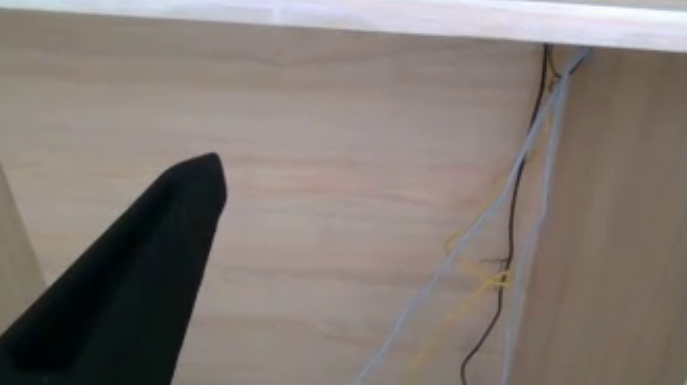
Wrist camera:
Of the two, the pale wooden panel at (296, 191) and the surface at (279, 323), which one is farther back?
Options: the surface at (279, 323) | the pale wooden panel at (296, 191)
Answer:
the surface at (279, 323)
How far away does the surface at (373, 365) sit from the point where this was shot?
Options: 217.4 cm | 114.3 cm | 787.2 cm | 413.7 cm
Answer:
114.3 cm
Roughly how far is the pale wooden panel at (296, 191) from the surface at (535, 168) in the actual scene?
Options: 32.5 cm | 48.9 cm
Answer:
32.5 cm
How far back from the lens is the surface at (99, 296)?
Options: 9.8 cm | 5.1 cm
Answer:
9.8 cm
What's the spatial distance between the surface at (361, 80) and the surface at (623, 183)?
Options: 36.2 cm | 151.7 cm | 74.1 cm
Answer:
36.2 cm
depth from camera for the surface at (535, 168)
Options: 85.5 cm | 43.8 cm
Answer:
85.5 cm
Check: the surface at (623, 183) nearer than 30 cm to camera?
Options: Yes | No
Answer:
No
